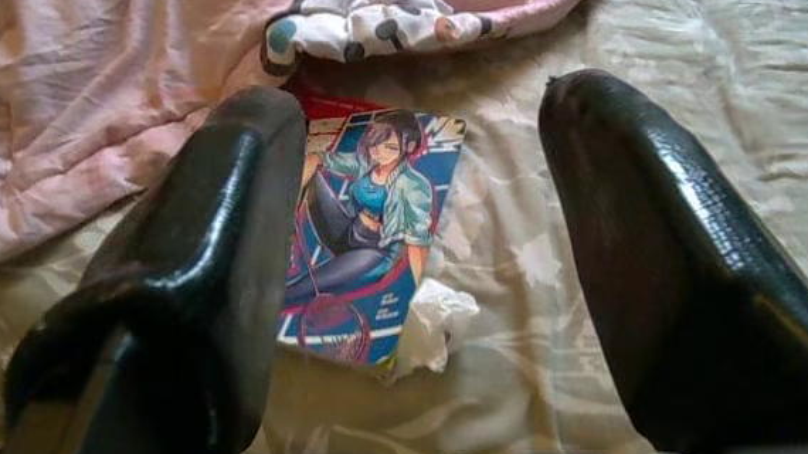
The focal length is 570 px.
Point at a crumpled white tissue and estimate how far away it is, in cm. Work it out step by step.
Position in the image: (428, 327)
Edges: (404, 328), (455, 349)
Size in pixels = √((455 - 404)² + (349 - 328)²) = 55 px
Actual size ≈ 3.2 cm
Distance = focal length × actual size / size in pixels = 570 × 3.2 / 55 = 33.2 cm
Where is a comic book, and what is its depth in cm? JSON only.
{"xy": [372, 227], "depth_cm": 39.3}
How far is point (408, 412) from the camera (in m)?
0.339
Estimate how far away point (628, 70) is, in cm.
50.3
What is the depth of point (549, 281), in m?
0.374
